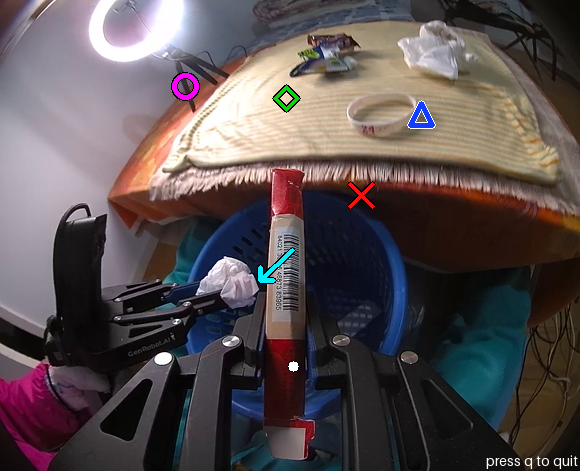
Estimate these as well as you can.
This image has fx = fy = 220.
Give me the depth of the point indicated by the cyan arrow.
I'd say 36.3 centimetres.

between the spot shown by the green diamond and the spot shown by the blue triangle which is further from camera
Looks like the spot shown by the green diamond.

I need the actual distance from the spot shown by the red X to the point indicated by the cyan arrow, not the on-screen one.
It's about 23.9 centimetres.

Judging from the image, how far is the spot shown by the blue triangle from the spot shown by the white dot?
22.0 centimetres

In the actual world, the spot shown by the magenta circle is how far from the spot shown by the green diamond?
That's roughly 35.3 centimetres.

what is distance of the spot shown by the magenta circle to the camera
Estimated at 41.1 centimetres.

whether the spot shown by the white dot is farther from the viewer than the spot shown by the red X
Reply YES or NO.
NO

